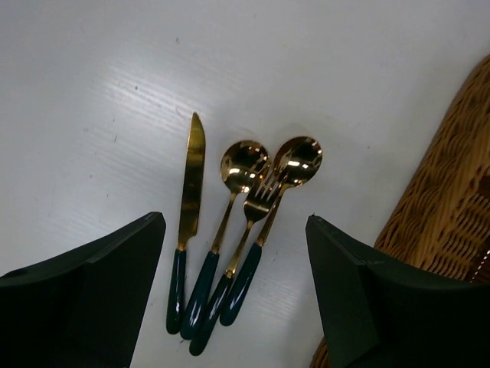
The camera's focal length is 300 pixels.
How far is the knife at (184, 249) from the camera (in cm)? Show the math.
Actual size ≈ 18.8 cm
Edges: (174, 333), (200, 120)
Apparent size = √((200 - 174)² + (333 - 120)²) = 215 px
Depth = focal length × actual size / apparent size = 300 × 18.8 / 215 = 26.2 cm
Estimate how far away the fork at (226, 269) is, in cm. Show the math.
Actual size ≈ 17.6 cm
Edges: (189, 348), (272, 174)
Apparent size = √((272 - 189)² + (348 - 174)²) = 193 px
Depth = focal length × actual size / apparent size = 300 × 17.6 / 193 = 27.4 cm
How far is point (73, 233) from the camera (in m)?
0.251
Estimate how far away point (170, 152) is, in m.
0.248
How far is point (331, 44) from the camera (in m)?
0.247
